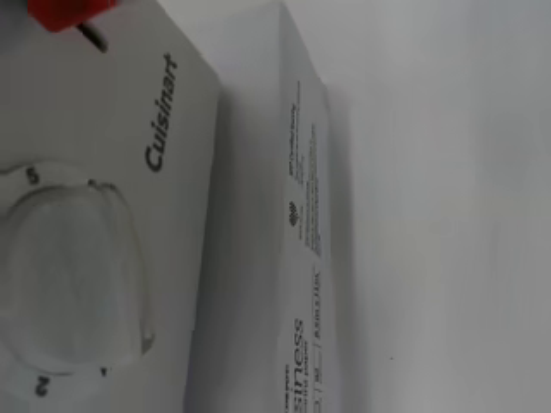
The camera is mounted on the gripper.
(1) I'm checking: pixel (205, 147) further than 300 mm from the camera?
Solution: No.
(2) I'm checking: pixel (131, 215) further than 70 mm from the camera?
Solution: Yes.
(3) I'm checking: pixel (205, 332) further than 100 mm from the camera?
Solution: Yes.
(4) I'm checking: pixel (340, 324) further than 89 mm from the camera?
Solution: Yes.
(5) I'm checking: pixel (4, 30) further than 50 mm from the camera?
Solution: Yes.
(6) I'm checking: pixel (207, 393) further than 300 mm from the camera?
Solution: No.
